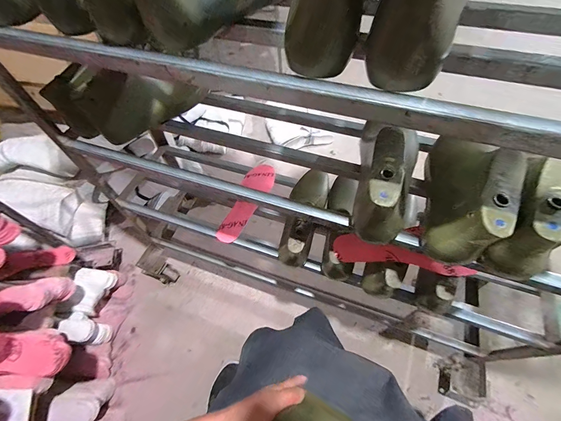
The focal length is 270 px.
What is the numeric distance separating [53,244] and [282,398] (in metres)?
0.89

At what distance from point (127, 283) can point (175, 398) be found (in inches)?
16.36

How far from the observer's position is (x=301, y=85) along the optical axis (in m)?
0.24

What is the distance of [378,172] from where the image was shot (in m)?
0.31

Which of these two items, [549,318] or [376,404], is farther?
[549,318]

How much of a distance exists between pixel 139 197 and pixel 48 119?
59.4 centimetres

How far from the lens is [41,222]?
849 mm

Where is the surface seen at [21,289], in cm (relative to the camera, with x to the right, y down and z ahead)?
(-61.3, 18.7, 63.7)

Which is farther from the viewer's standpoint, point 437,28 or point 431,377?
point 431,377

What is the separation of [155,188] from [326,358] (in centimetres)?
90.0

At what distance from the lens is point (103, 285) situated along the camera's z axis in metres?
0.88

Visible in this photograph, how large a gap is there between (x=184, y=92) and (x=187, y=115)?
2.535 ft

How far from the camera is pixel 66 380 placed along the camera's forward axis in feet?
2.57

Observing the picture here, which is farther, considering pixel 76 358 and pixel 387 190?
pixel 76 358

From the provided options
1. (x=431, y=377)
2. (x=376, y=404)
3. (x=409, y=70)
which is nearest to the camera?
(x=409, y=70)

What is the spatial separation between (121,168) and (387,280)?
39.73 inches

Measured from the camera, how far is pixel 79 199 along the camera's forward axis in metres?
0.96

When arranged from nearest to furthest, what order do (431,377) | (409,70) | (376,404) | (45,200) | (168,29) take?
(409,70) < (168,29) < (376,404) < (431,377) < (45,200)

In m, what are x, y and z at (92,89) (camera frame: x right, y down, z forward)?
(-0.318, -0.205, 0.457)

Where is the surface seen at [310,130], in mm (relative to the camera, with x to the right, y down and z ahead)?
(143, -383, 1285)

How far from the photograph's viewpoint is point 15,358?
0.57m

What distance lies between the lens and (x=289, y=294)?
0.94m

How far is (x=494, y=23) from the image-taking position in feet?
1.04
